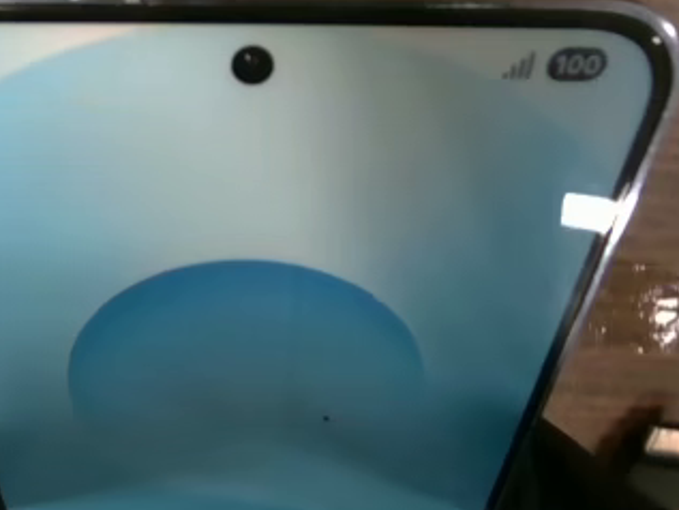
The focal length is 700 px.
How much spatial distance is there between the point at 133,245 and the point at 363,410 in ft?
0.114

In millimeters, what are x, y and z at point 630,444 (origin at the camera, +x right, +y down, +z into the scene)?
(51, 33, 133)

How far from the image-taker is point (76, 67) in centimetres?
5.6

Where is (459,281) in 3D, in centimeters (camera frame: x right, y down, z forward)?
(1.2, 0.3, 7.5)

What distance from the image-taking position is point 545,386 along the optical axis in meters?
0.086

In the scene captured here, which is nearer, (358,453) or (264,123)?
(264,123)

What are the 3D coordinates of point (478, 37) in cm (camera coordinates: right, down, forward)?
(1.2, -1.8, 6.0)

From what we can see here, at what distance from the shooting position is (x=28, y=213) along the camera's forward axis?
0.063m

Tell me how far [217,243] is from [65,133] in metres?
0.018

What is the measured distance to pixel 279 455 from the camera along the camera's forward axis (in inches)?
3.45

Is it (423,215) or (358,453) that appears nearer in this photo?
(423,215)

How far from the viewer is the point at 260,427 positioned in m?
0.084

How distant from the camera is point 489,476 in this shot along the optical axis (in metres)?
0.092

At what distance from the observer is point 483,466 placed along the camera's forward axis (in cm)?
9.3

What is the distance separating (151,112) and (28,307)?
2.6 centimetres

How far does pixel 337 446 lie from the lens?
8.8cm

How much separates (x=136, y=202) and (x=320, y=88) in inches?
0.80

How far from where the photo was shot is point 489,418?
0.088m

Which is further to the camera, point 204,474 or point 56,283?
point 204,474

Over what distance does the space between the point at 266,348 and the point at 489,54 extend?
0.038 metres
